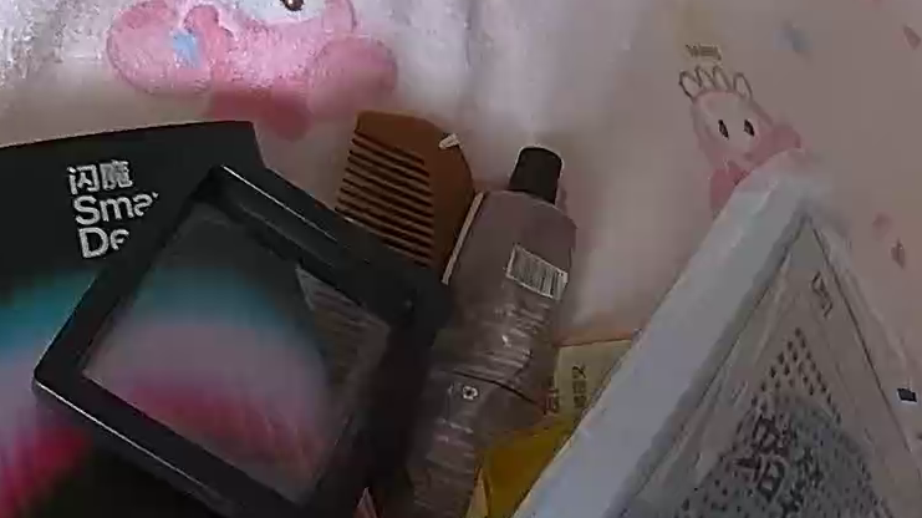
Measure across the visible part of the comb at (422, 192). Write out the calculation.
Real span ≈ 3.4 cm
Edge pixels: (346, 161), (467, 211)
Apparent span = sqrt((467 - 346)^2 + (211 - 161)^2) = 131 px
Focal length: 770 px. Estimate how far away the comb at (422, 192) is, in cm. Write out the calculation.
Distance from the camera = focal length * real span / apparent span = 770 * 3.4 / 131 = 20.0 cm
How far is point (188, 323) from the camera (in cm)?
15.3
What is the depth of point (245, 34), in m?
0.193
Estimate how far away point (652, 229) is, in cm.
22.9
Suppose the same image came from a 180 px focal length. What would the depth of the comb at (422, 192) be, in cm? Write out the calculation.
Distance from the camera = focal length * real span / apparent span = 180 * 3.4 / 131 = 4.7 cm
